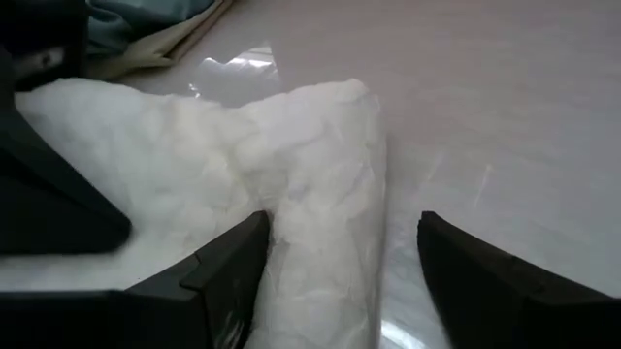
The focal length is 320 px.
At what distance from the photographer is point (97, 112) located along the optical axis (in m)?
0.129

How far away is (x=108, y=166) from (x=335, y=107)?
0.301 feet

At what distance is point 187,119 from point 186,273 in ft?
0.270

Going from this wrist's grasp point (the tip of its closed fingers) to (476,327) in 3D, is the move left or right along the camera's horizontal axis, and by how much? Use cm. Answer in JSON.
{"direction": "right", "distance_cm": 2.8}

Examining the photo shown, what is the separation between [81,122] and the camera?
0.128 metres

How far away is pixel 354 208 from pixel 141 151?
0.285 feet

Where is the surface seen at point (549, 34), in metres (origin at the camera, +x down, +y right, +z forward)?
(-0.069, 0.115, 0.150)

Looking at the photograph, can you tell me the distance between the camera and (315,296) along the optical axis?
87mm

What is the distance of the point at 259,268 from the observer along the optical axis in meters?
0.092

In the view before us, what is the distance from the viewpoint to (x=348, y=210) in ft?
0.322

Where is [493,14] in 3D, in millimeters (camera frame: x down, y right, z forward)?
(-88, 98, 170)

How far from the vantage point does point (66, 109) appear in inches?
5.12

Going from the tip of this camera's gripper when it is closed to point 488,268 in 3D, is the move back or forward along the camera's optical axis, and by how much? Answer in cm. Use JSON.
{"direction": "back", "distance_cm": 4.0}

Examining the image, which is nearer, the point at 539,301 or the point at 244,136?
the point at 539,301

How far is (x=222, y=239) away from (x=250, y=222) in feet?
0.051

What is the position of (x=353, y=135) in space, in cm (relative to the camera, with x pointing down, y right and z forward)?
(-1.4, 1.4, 11.2)

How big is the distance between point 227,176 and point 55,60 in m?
0.115

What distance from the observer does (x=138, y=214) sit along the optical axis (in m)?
0.116

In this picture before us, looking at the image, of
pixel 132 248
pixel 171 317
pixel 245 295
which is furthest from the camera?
pixel 132 248

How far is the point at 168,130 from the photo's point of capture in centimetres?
12.5

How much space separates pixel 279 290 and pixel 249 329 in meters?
0.014

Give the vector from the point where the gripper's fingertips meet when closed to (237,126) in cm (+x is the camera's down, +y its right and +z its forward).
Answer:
(-3.8, -4.1, 1.5)

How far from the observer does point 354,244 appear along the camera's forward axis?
0.094 metres

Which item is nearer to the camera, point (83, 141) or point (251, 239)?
point (251, 239)

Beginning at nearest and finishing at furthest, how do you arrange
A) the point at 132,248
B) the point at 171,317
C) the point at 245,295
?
the point at 171,317
the point at 245,295
the point at 132,248

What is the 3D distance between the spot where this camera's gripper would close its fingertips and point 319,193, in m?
0.017

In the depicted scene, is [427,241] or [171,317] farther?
[427,241]
